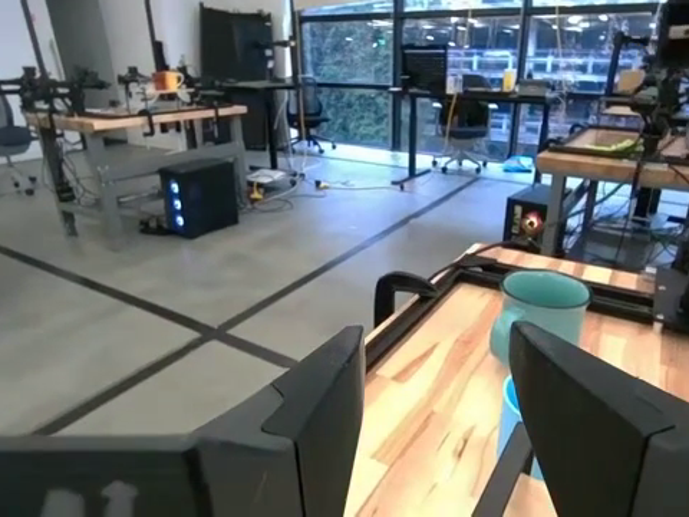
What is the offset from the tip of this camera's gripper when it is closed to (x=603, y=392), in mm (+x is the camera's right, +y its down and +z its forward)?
(17, 0, -42)

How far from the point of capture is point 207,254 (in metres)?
3.173

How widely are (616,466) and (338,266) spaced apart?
290.1 centimetres

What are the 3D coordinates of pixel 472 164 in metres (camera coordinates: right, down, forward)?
(1.495, -1.091, 5.283)

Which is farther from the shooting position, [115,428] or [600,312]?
[115,428]

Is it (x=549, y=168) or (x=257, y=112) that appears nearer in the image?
(x=549, y=168)

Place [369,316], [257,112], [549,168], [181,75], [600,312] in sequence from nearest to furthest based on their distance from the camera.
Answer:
[600,312], [549,168], [369,316], [181,75], [257,112]

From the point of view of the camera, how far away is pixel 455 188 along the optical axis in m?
4.595

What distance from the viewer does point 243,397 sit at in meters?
1.838

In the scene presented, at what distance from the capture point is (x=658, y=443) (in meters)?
0.052

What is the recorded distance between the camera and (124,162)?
3.335 meters

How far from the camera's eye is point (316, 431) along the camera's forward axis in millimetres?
66

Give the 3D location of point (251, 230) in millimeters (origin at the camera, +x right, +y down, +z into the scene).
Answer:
(-685, -210, 3596)

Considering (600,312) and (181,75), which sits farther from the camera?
(181,75)

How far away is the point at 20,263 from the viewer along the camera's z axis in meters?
3.107

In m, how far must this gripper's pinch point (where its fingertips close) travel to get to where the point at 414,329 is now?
0.564

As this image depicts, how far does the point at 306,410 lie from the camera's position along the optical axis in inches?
2.59

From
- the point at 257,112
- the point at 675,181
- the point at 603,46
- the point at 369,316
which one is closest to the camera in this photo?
the point at 675,181

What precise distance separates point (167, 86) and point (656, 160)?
3171 millimetres

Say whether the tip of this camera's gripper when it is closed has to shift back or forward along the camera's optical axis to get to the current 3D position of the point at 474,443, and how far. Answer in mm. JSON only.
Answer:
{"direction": "forward", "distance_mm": 347}

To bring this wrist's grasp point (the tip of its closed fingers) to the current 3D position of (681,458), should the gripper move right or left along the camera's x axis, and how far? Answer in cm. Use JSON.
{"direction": "right", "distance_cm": 1.6}

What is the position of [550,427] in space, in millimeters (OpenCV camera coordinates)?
(37, 31, 80)

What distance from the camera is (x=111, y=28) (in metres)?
4.250

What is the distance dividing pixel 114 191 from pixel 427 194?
2.585 meters

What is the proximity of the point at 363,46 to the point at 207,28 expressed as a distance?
1.743 m

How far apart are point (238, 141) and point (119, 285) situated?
5.120 ft

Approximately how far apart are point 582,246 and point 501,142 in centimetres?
251.0
